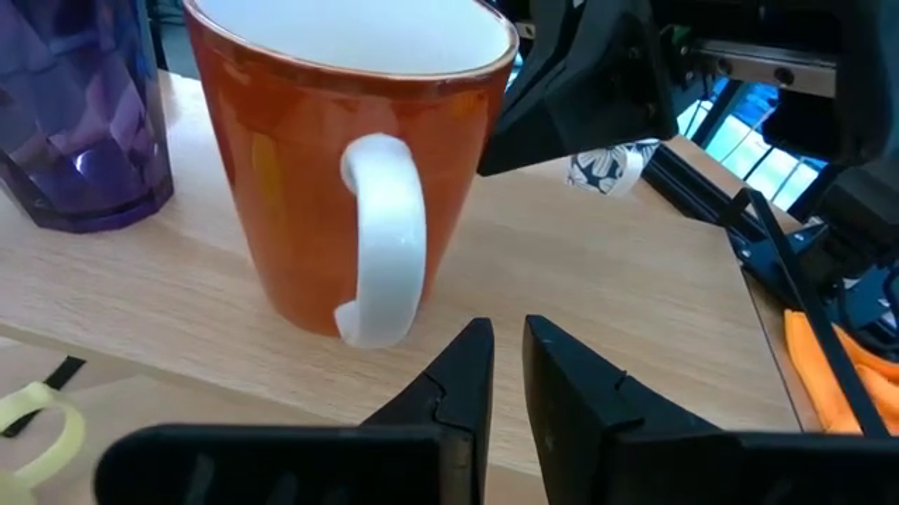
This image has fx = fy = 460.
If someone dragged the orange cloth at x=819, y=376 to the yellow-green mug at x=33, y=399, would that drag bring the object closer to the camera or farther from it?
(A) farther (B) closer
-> B
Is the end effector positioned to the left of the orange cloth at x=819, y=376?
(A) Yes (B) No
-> A
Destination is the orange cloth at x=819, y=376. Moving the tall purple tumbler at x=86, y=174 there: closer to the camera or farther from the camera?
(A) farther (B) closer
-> A
